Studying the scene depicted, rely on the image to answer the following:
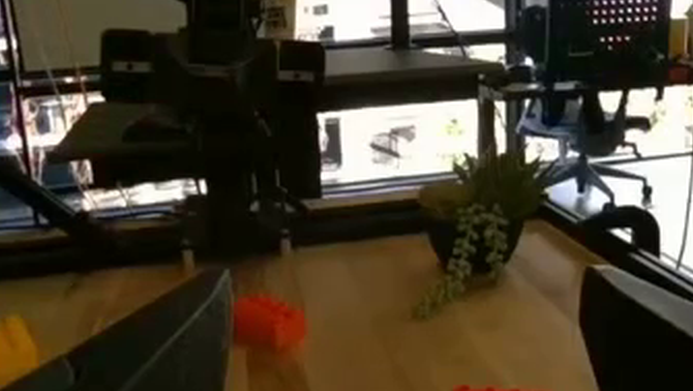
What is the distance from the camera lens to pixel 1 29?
3.133 m

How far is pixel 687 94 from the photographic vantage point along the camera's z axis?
3560 mm

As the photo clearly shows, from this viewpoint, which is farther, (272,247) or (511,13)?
(511,13)

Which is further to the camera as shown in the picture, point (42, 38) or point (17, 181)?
point (42, 38)

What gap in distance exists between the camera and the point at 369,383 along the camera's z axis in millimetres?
484

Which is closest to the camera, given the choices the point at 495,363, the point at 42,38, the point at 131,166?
the point at 495,363

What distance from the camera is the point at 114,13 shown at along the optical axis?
295.1 centimetres

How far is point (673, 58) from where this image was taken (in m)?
2.332

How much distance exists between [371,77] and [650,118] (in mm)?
2753

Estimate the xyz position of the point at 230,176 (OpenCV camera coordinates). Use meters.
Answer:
(-0.125, -0.021, 0.731)

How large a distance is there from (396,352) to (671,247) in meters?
2.619

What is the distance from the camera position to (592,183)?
10.919 ft

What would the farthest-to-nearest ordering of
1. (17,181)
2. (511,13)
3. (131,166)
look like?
(511,13) → (131,166) → (17,181)

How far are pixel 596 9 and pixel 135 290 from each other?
2.051 metres

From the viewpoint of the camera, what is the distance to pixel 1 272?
717 millimetres

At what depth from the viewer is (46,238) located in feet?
2.469

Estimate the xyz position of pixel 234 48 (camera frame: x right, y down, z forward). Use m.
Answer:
(-0.095, -0.126, 0.573)

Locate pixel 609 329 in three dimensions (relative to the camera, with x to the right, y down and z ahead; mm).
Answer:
(38, 19, 96)

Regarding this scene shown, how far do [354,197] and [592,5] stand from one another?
177.6 centimetres

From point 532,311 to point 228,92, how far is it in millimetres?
318

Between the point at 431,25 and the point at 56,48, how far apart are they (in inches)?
71.91

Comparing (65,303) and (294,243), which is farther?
(294,243)

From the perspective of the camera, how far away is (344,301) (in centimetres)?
61.9
